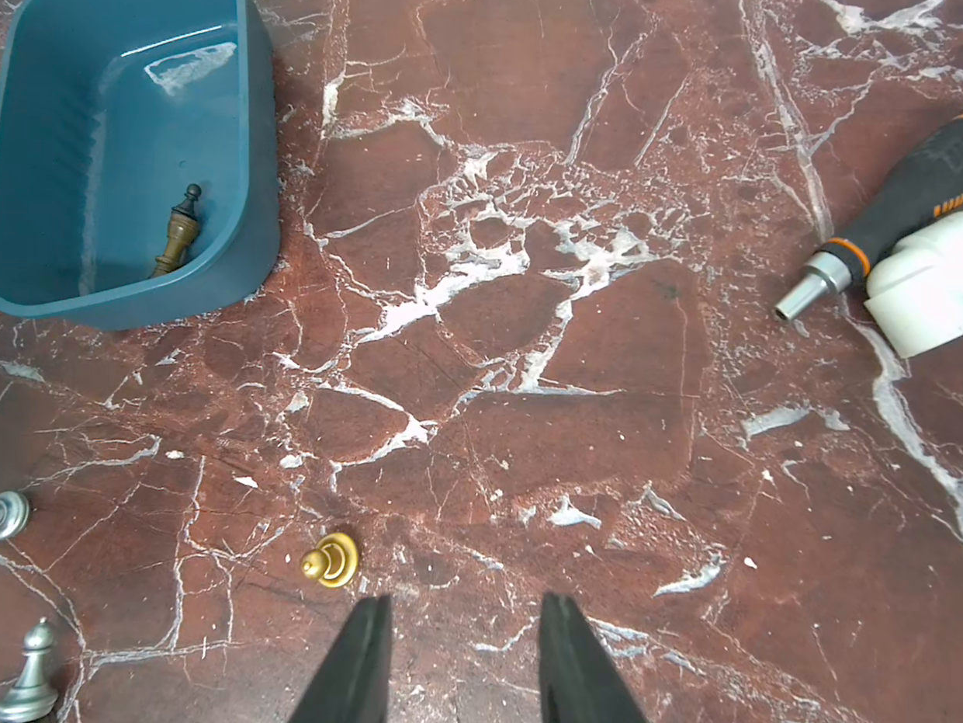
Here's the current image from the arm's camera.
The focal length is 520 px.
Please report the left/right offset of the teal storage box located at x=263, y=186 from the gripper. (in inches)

left 4.6 in

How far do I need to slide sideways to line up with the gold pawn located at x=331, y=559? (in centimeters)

left 6.6 cm

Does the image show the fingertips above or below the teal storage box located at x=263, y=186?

below

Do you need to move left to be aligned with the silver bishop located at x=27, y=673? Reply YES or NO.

YES

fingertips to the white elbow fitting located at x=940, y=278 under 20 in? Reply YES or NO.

YES

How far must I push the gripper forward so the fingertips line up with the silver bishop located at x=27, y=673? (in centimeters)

10.1 cm

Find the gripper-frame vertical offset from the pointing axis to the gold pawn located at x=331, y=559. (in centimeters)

down 13.0 cm

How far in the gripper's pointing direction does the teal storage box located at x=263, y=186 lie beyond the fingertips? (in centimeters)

24.1 cm

